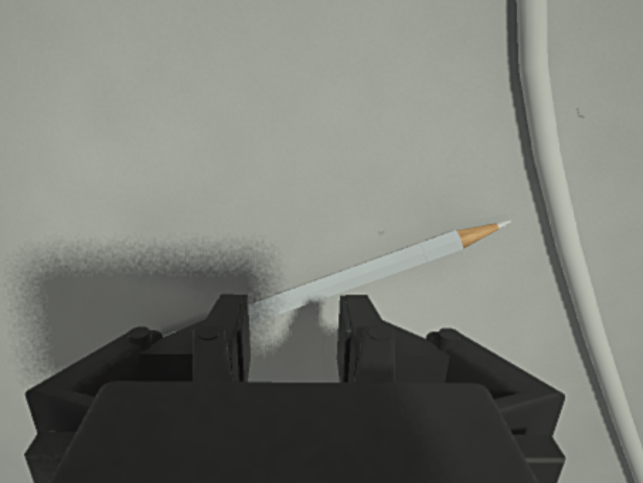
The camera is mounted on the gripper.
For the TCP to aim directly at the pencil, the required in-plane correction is 0.9 in right and 0.2 in up.
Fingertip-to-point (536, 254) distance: 3.4 in.
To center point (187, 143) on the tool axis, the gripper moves 1.2 in left and 1.7 in up.
